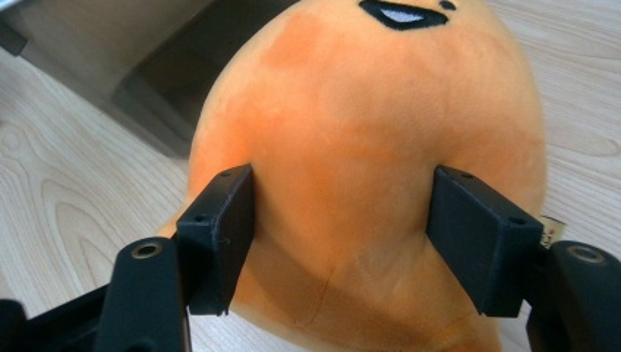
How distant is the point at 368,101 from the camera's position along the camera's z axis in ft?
0.30

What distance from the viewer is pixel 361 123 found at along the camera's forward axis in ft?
0.30

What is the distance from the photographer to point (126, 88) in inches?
5.65

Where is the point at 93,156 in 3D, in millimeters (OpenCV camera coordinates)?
(-157, -14, 229)

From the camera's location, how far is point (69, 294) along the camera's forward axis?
0.18 metres

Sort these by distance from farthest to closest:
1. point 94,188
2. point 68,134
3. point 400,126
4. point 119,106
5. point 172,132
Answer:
point 68,134 > point 94,188 > point 172,132 > point 119,106 > point 400,126

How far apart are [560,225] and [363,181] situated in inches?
4.65

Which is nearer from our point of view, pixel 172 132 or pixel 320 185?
pixel 320 185

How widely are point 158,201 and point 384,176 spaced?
0.16 meters

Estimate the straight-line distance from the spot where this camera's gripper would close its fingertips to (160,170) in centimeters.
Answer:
14.6

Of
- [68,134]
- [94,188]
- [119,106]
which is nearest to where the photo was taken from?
[119,106]

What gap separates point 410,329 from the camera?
3.67 inches

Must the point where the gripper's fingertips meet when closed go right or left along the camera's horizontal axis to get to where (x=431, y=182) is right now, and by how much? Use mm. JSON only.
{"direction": "right", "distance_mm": 27}

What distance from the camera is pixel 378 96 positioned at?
0.09 metres

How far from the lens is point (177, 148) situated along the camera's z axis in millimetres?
204

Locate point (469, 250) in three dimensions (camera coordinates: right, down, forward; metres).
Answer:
(0.038, 0.018, 0.075)

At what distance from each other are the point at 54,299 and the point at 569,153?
292 mm

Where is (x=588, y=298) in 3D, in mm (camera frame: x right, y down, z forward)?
(44, 19, 50)

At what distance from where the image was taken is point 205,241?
6.6cm

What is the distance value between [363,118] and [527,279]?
0.178ft

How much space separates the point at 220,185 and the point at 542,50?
8.54 inches

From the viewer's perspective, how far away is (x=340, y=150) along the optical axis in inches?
3.56

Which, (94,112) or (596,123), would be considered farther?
(94,112)

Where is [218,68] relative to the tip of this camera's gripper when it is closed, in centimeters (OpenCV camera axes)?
(-7.9, -8.9, 13.1)

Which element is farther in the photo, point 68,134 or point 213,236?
point 68,134

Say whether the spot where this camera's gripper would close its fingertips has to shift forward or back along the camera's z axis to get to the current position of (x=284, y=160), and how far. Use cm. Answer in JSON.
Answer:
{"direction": "back", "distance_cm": 1.9}
